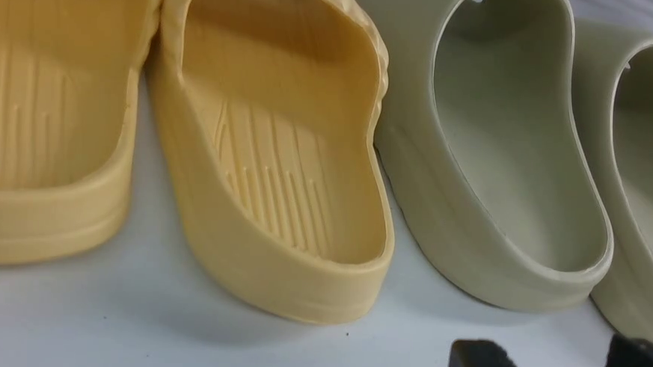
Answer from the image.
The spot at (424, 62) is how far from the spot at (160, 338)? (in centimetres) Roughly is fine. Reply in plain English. The spot at (424, 62) lies at a distance from the spot at (160, 338) of about 16 cm.
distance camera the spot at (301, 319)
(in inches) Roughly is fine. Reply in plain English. The spot at (301, 319) has a depth from the camera of 10 in.
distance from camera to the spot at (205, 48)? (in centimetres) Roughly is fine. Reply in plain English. The z-distance from the camera to the spot at (205, 48) is 30 cm.
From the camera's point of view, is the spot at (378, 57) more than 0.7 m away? Nope.
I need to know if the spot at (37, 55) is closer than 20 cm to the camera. Nope.
